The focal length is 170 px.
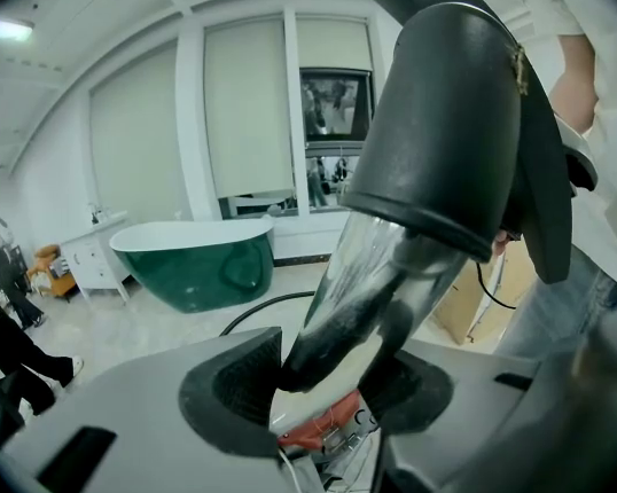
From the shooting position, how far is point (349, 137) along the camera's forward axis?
1.482 m

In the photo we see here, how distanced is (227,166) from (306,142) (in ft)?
2.533

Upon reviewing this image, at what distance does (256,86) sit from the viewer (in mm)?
1167

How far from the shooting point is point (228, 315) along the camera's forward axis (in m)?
1.105

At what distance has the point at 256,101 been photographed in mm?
1224

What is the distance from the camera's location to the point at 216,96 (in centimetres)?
116.5

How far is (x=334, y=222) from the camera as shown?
5.261 feet

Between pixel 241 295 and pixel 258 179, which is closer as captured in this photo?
pixel 241 295

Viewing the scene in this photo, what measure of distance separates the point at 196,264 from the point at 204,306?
0.373 metres

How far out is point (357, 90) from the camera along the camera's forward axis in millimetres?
1281

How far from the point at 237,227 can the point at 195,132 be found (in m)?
0.919

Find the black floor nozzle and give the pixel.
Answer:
(451, 125)

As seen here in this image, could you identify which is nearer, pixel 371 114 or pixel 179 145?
pixel 179 145

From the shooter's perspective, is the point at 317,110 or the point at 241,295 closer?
the point at 241,295

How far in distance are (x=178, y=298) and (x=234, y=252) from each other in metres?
0.543

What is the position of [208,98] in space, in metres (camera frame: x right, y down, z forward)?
(-0.934, -1.350, 1.158)

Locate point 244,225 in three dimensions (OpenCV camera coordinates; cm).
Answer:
(-50.3, -16.7, 132.2)

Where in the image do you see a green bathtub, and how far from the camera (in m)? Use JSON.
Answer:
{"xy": [194, 261], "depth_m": 0.932}

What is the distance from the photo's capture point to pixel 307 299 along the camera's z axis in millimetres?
1221
